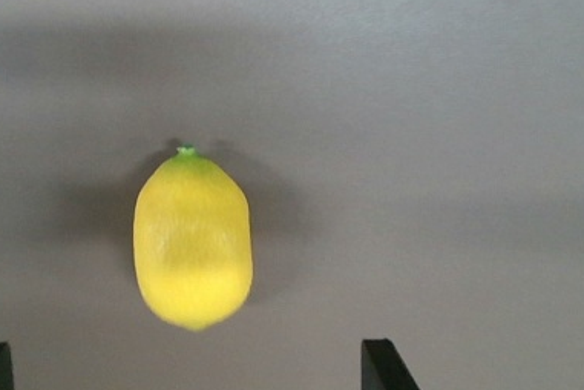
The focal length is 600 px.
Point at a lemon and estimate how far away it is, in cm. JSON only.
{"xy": [190, 240], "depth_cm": 27.6}
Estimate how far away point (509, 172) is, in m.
0.318
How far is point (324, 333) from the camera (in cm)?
34.2
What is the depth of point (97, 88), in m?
0.320
